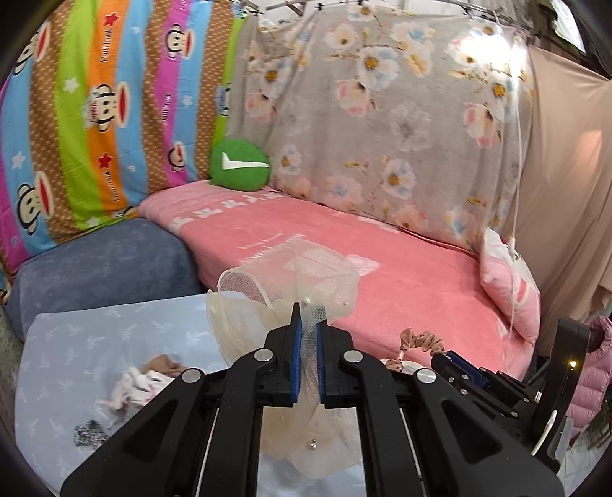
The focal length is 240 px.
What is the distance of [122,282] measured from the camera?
0.551 m

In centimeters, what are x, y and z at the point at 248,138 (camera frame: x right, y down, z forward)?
(-36.6, -65.1, 123.3)

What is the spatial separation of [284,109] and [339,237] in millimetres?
747

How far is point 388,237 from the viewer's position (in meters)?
0.949

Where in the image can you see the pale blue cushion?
(77, 345)

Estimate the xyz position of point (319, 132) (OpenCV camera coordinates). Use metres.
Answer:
(0.041, -0.563, 1.030)

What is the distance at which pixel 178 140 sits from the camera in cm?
90.8

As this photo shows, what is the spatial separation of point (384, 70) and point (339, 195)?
65.3cm

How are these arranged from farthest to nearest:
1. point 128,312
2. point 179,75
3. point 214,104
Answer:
point 214,104 → point 179,75 → point 128,312

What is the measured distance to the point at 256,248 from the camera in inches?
27.67

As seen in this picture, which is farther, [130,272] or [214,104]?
[214,104]

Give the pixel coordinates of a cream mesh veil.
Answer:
(283, 295)

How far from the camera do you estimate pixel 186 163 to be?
1.015 m

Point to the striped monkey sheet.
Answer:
(95, 96)

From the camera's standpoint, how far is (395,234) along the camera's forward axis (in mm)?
979

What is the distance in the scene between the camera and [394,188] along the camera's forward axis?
0.977 metres

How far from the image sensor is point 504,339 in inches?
21.72

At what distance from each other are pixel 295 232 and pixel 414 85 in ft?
2.645

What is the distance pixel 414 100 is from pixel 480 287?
2.582ft

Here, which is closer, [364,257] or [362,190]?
[364,257]
